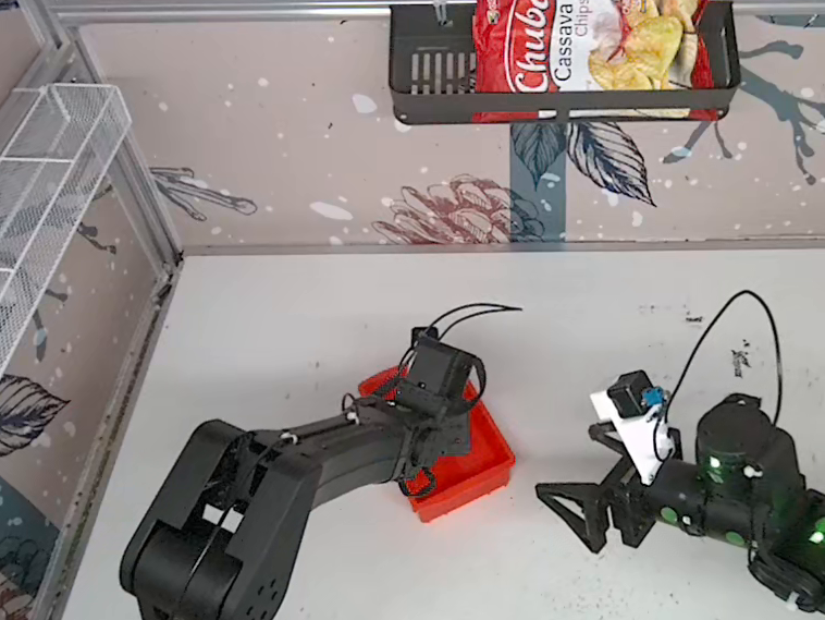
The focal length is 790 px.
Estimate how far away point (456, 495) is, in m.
0.903
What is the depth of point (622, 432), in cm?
68.1
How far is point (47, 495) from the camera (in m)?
0.965
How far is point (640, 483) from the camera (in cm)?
68.1
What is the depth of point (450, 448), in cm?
90.9
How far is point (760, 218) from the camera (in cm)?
123.9
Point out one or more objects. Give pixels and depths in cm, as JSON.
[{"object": "white wire mesh shelf", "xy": [7, 227], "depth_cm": 82.6}]
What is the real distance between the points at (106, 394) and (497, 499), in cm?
58.2
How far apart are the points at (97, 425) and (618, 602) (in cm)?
74.0
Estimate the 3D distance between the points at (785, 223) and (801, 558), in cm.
77.6
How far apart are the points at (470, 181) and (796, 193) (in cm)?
50.0
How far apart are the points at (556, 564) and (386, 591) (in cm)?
19.6
